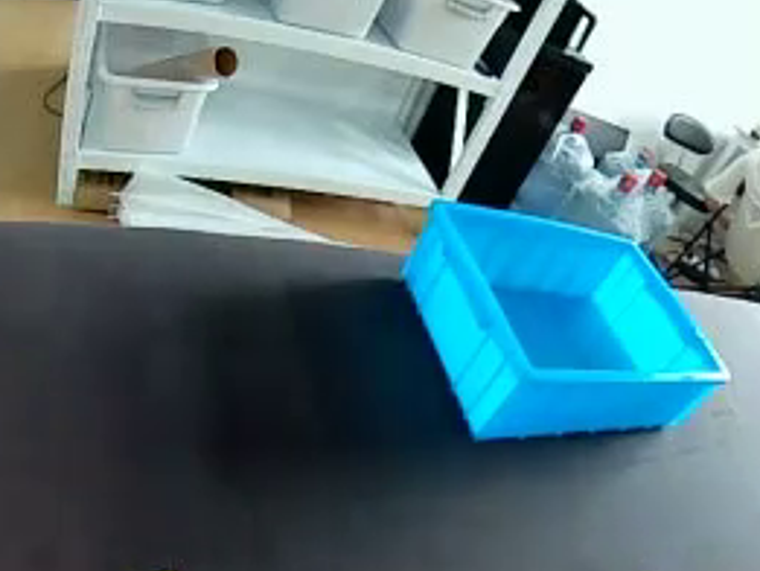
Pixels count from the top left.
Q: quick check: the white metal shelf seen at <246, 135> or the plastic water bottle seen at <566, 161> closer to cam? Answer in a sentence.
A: Between the plastic water bottle seen at <566, 161> and the white metal shelf seen at <246, 135>, the nearer to the camera turns out to be the white metal shelf.
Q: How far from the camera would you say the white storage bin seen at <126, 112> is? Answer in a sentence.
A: Looking through the camera, the white storage bin seen at <126, 112> is about 1276 mm away.
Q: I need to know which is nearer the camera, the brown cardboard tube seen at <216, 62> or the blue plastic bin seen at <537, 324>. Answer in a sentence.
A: For the brown cardboard tube seen at <216, 62> versus the blue plastic bin seen at <537, 324>, closer to the camera is the blue plastic bin.
